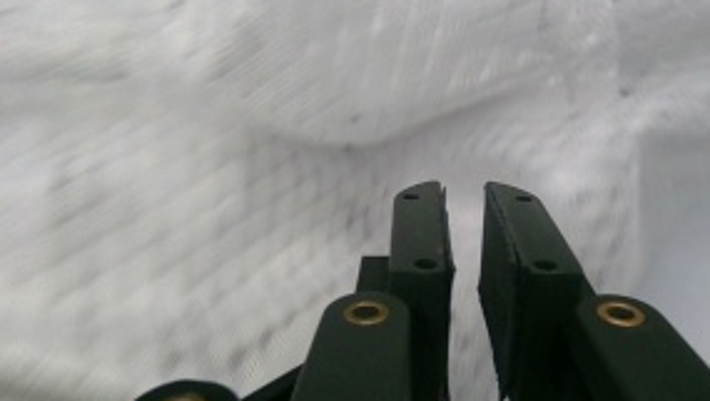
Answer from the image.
How far does the camera sit from the spot at 693,369? Report lengths in millimetres.
56 mm, roughly.
Depth estimate for the spot at 594,347, please. Report lengths in millimetres.
Looks like 61 mm.
Can you estimate how far the spot at 693,369 is from the spot at 678,275? Report lengths in millimetres.
Around 125 mm, point to point.
distance from camera to the spot at 678,275? Report lengths in millimetres.
Roughly 162 mm.
The spot at 678,270 closer than the spot at 412,282?
No
Camera-to-spot at 397,292 range? Report lengths in millimetres.
I'd estimate 77 mm.
What distance separates the spot at 671,359 from the camera? Report lengths in millimetres.
The depth is 58 mm.
